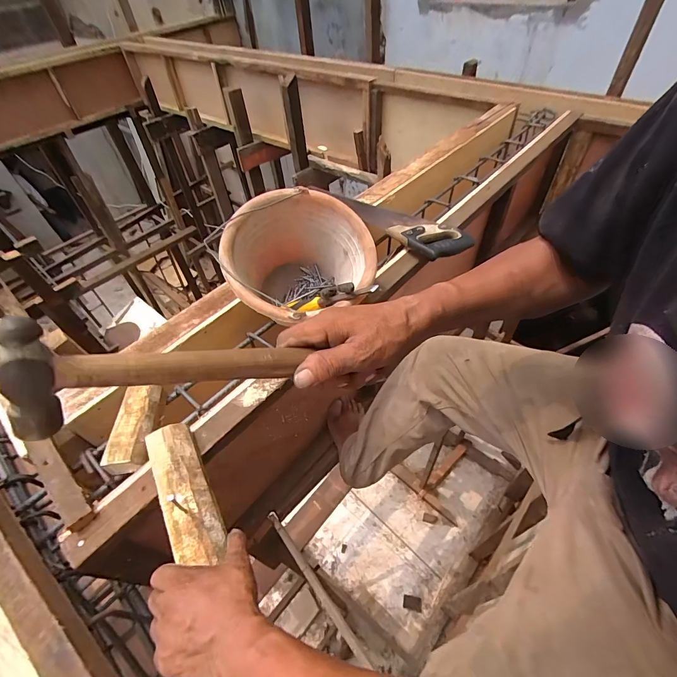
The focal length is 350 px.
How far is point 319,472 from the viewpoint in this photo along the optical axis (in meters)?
0.887

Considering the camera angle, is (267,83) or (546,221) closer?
(546,221)

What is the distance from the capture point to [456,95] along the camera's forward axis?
1560mm

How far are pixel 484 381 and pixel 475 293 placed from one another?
258 mm

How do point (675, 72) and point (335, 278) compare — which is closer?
point (335, 278)

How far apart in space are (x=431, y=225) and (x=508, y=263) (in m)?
0.441

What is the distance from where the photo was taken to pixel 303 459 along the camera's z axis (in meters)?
0.869

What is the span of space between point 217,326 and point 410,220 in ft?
1.650

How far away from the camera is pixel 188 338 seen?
2.169ft

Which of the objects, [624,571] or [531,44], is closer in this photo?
[624,571]

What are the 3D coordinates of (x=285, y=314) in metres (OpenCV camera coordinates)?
(-0.082, -0.038, 0.545)

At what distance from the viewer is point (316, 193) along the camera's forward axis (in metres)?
0.631

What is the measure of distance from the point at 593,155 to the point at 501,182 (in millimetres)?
597

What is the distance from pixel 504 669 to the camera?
36.2 cm

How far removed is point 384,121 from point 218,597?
69.32 inches

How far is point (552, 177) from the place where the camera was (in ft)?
4.184

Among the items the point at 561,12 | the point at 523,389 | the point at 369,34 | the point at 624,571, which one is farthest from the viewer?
the point at 369,34

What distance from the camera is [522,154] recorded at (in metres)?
1.028

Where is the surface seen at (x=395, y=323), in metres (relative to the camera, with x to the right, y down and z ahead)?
(0.051, -0.013, 0.320)

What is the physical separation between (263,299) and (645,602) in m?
0.546

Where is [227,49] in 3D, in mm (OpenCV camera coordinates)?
(-691, -1800, 2202)

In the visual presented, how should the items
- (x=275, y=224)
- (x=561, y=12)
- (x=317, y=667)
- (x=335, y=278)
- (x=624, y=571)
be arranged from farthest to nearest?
(x=561, y=12) > (x=335, y=278) > (x=275, y=224) > (x=624, y=571) > (x=317, y=667)

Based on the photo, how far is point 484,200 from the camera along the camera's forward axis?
35.08 inches
